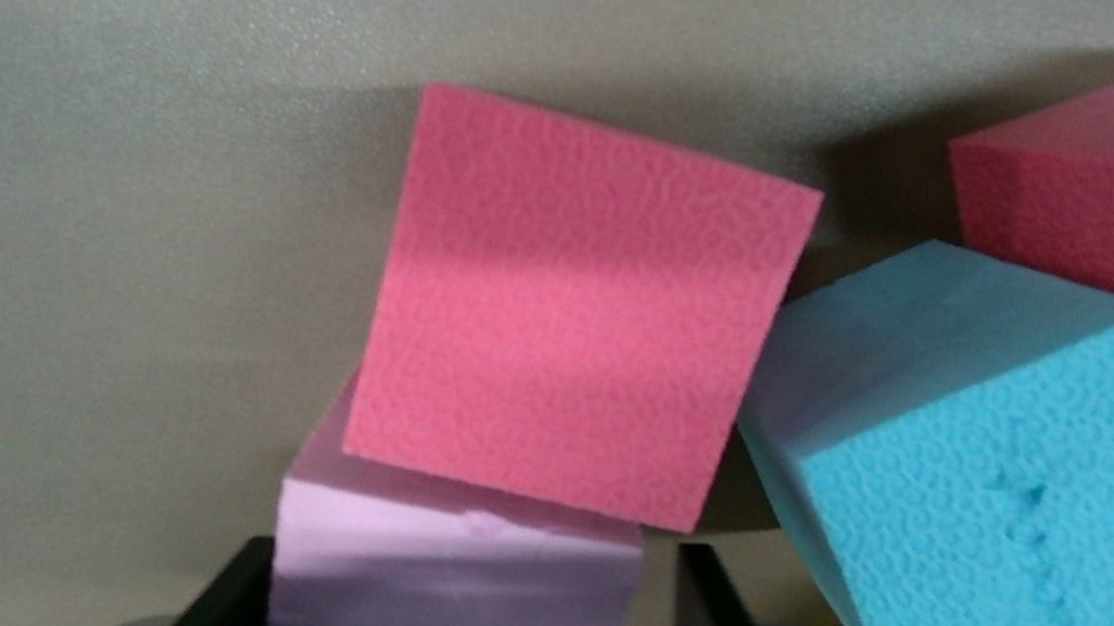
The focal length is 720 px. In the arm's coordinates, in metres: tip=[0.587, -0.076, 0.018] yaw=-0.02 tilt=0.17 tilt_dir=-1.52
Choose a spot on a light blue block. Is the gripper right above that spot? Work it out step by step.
Light blue block: pixel (938, 436)
Where the gripper would land: (481, 584)
Offset right in the image ≈ 0.076 m
Offset up in the image ≈ 0.054 m
Image right, in the arm's axes = (cos(yaw), sin(yaw)) = (cos(-0.02), sin(-0.02)) = (1.000, -0.020)
Image up, in the arm's axes = (-sin(yaw), cos(yaw)) = (0.020, 1.000)
Move = offset right * image right + offset up * image up = 0.076 * (1.000, -0.020) + 0.054 * (0.020, 1.000) = (0.077, 0.052) m
Goal = tip + move = (0.587, -0.076) + (0.077, 0.052) = (0.664, -0.024) m
Distance to move = sqrt(0.077^2 + 0.052^2) = 0.093 m
Lined up (within 0.02 m)? 0.093 >= 0.02, so no
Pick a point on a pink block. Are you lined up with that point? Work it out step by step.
Pink block: pixel (577, 315)
Where the gripper would land: (481, 584)
Offset right in the image ≈ 0.019 m
Offset up in the image ≈ 0.074 m
Image right, in the arm's axes = (cos(yaw), sin(yaw)) = (cos(-0.02), sin(-0.02)) = (1.000, -0.020)
Image up, in the arm's axes = (-sin(yaw), cos(yaw)) = (0.020, 1.000)
Move = offset right * image right + offset up * image up = 0.019 * (1.000, -0.020) + 0.074 * (0.020, 1.000) = (0.020, 0.074) m
Goal = tip + move = (0.587, -0.076) + (0.020, 0.074) = (0.607, -0.002) m
Distance to move = sqrt(0.020^2 + 0.074^2) = 0.077 m
Lined up (within 0.02 m)? 0.077 >= 0.02, so no
